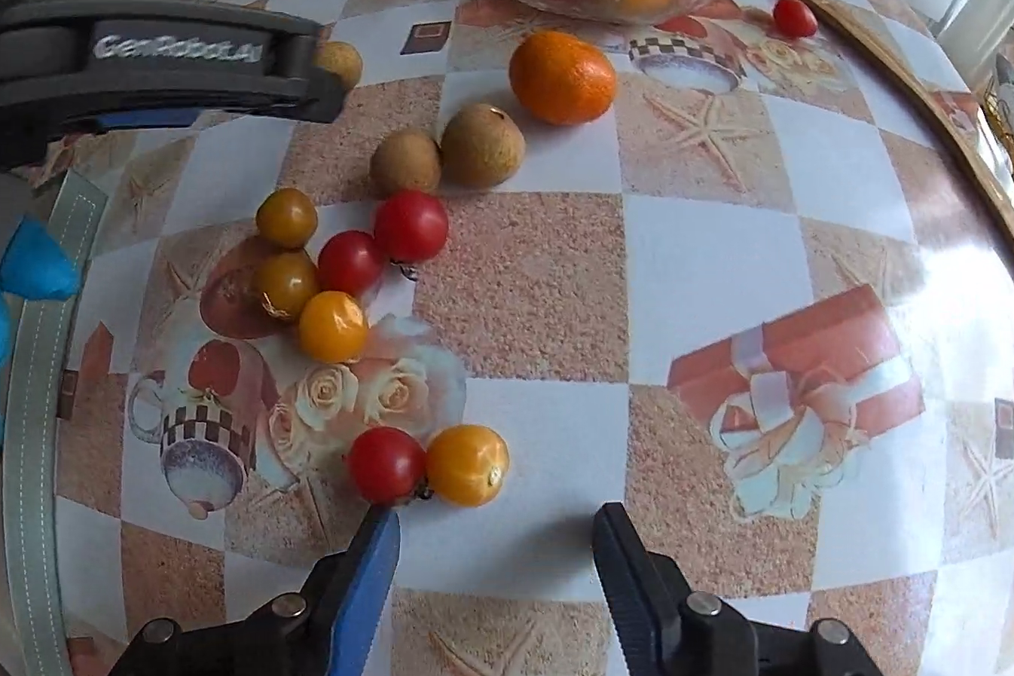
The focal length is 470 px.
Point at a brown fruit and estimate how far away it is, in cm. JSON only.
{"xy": [482, 145], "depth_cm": 12.3}
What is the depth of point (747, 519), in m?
0.119
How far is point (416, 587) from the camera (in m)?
0.128
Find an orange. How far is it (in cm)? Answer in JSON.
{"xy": [566, 84], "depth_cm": 11.8}
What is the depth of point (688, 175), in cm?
13.6
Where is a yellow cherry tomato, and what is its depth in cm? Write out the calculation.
Location: (465, 457)
Edges: (426, 465), (508, 465)
Apparent span = 508 − 426 = 82 px
True span ≈ 2.1 cm
Distance = focal length × true span / apparent span = 470 × 2.1 / 82 = 12.0 cm
